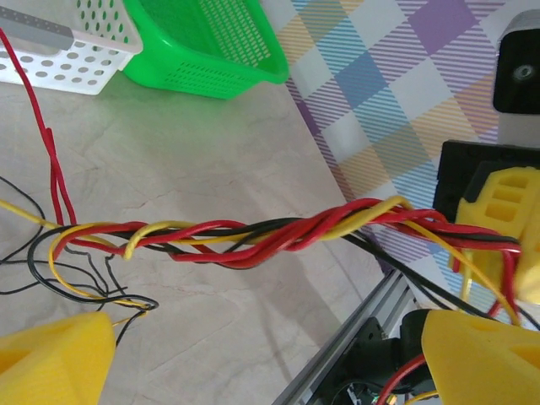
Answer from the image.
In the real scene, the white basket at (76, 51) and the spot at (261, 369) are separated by thirty-four centimetres, point to point.
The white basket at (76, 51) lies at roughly twenty-seven centimetres from the camera.
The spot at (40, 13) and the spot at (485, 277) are forty-three centimetres apart.
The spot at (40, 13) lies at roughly thirty-three centimetres from the camera.
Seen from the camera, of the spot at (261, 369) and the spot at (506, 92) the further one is the spot at (261, 369).
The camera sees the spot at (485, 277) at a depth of thirteen centimetres.
